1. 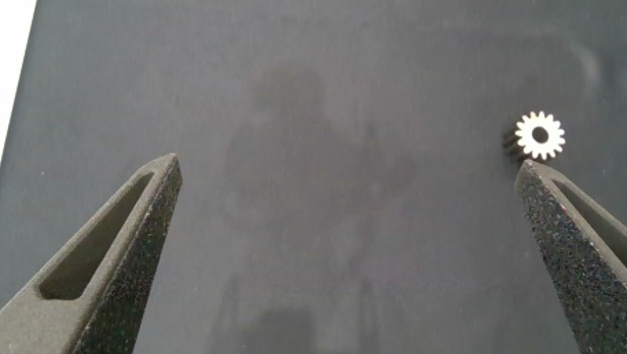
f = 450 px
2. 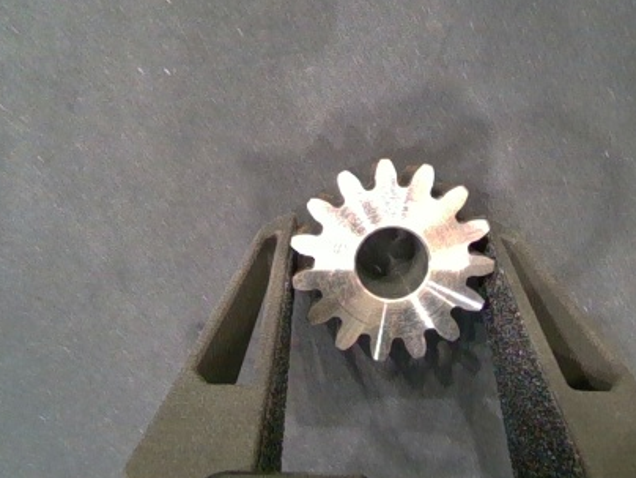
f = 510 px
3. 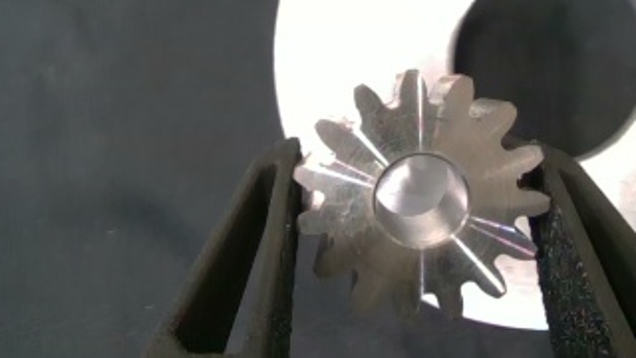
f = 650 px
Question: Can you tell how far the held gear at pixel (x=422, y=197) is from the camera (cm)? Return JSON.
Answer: {"estimate_cm": 10.5}

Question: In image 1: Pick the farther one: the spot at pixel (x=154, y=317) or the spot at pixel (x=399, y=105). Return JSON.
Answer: {"estimate": "spot at pixel (x=399, y=105)"}

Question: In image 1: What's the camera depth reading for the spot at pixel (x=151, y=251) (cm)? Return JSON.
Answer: {"estimate_cm": 10.2}

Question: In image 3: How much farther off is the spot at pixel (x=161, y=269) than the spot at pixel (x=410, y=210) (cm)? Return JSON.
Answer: {"estimate_cm": 9.0}

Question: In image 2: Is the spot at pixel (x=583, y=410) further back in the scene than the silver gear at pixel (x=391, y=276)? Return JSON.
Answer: {"estimate": false}

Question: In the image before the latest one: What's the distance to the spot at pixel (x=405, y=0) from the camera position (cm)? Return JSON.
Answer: {"estimate_cm": 12.4}

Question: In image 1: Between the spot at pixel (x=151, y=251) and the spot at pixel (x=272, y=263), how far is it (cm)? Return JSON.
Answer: {"estimate_cm": 26.5}

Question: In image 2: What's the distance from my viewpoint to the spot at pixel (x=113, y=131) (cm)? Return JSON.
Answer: {"estimate_cm": 13.1}

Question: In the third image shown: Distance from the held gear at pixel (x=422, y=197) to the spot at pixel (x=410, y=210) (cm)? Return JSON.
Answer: {"estimate_cm": 0.3}

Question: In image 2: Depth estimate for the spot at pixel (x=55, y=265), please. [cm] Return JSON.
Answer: {"estimate_cm": 13.7}

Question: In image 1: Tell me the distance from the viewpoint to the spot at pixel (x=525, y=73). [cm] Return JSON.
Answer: {"estimate_cm": 41.5}

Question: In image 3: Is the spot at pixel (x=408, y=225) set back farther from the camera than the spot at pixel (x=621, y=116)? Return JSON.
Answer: {"estimate": false}

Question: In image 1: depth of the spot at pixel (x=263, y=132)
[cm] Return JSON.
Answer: {"estimate_cm": 38.7}

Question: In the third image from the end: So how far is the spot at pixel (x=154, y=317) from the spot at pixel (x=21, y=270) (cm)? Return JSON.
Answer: {"estimate_cm": 11.2}

